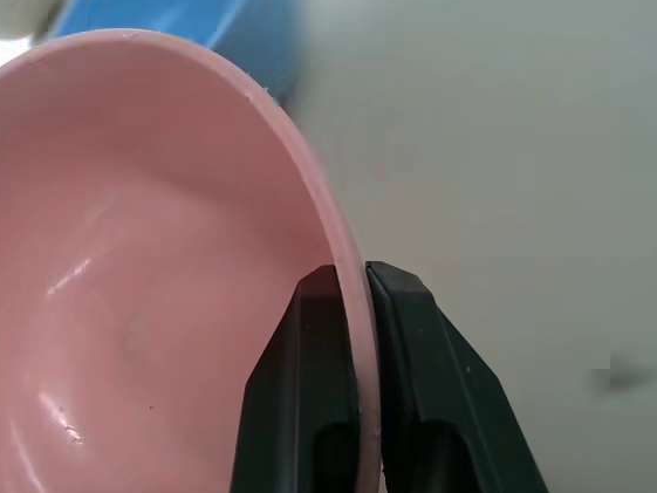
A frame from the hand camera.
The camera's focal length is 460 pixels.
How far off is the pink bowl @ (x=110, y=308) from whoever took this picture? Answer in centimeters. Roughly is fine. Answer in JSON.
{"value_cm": 14}
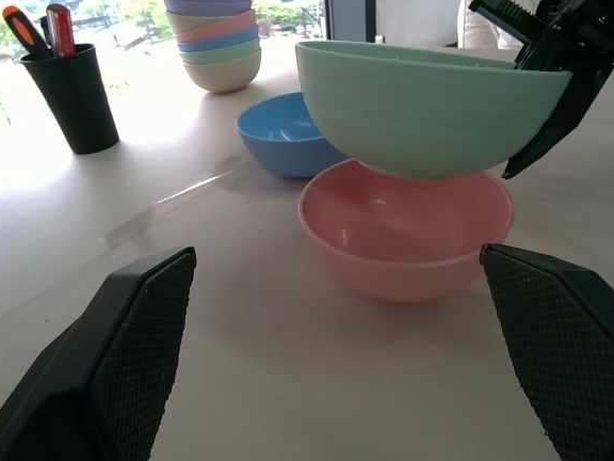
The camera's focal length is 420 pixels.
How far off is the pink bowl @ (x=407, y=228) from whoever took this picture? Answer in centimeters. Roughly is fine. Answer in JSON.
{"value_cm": 31}
